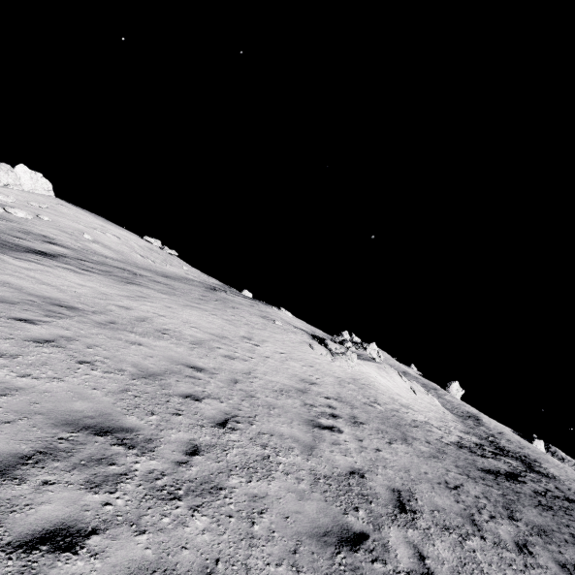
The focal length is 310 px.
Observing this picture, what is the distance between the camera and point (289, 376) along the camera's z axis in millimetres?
12275

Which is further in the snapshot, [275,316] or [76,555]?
[275,316]

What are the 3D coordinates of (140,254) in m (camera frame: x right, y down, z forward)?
(-11.33, -2.46, 23.84)

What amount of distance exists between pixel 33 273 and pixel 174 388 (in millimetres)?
7354

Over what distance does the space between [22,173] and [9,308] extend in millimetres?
27320

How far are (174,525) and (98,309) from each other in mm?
8145

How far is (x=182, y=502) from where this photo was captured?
155 inches

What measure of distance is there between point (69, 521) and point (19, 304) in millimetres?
6725

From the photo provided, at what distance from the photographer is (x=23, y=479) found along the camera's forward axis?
10.8 feet

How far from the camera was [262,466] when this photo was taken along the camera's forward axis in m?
5.55

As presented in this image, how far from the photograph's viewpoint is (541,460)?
930 inches

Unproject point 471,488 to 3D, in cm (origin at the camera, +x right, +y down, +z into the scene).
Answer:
(564, 617, 937)

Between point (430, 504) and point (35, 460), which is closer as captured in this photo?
point (35, 460)

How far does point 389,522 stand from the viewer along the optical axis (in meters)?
5.59

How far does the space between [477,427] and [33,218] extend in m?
36.2

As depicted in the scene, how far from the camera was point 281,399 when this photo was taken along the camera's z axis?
9.58 m

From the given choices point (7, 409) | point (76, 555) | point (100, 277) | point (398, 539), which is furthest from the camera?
point (100, 277)

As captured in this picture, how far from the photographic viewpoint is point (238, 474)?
198 inches

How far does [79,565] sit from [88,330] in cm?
641

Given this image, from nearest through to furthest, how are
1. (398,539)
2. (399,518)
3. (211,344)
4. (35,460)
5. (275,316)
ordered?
1. (35,460)
2. (398,539)
3. (399,518)
4. (211,344)
5. (275,316)

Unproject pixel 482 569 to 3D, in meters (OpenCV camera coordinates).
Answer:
(3.46, 5.02, 5.39)

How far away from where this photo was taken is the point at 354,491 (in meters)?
6.14

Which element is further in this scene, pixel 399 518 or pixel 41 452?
pixel 399 518
